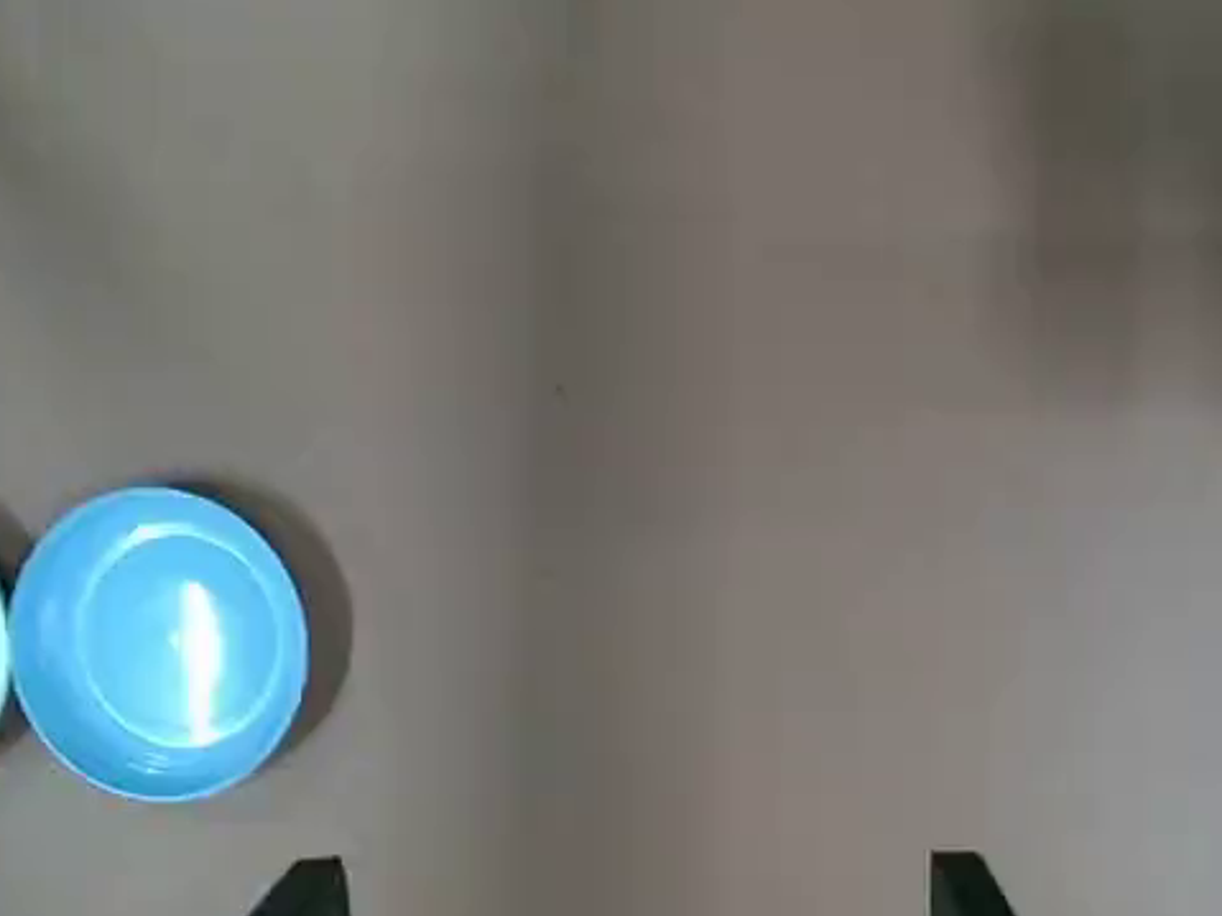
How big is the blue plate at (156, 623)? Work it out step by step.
True span ≈ 20.2 cm
Edges: (159, 488), (159, 799)
Apparent span = 799 − 488 = 311 px
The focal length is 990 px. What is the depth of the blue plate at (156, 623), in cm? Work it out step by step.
Distance = focal length × true span ÷ apparent span = 990 × 20.2 ÷ 311 = 64.3 cm
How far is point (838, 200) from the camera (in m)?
0.594
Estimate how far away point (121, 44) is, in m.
0.629
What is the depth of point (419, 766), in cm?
63.4
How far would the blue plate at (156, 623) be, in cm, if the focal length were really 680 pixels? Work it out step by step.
Distance = focal length × true span ÷ apparent span = 680 × 20.2 ÷ 311 = 44.2 cm
